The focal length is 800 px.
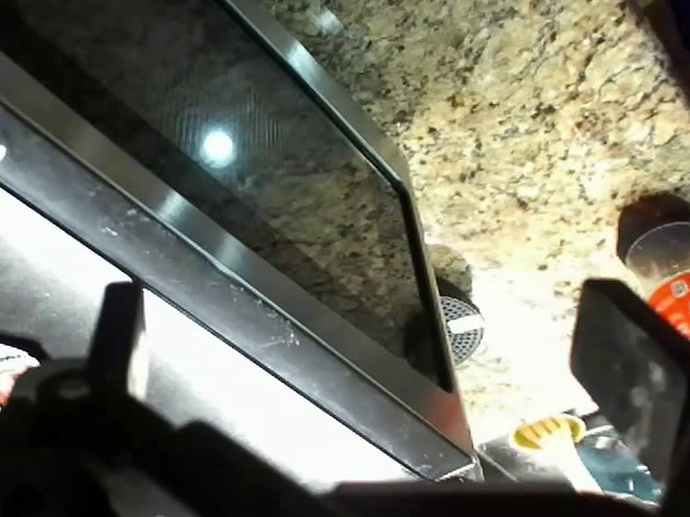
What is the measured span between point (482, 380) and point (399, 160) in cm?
35.8

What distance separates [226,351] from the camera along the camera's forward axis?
1.111ft

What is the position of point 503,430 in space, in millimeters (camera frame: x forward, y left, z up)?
(945, -174, -194)

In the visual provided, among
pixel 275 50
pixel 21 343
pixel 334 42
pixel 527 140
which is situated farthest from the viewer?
pixel 527 140

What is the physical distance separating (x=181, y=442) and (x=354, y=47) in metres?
0.510

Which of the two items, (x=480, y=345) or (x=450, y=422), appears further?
(x=480, y=345)

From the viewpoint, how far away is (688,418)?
5.35 inches

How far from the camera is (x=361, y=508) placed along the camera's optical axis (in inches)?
3.71

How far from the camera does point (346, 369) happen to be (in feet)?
1.170

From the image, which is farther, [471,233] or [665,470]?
[471,233]

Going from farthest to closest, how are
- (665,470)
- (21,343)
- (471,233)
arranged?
(471,233)
(21,343)
(665,470)

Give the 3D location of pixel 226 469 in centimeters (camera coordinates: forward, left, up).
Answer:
(8.9, 1.3, -2.4)

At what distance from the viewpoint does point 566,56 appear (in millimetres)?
598

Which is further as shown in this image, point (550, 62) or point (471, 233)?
point (471, 233)

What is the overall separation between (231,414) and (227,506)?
292 millimetres

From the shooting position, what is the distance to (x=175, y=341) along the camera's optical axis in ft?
1.090

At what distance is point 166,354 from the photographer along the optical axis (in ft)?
1.107

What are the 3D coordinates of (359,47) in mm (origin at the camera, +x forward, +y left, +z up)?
(573, -9, 151)

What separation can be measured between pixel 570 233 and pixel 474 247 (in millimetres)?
80

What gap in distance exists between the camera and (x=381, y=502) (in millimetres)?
97

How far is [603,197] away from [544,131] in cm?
9.4

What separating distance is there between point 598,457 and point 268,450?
2.790 feet

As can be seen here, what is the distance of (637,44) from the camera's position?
0.600 metres
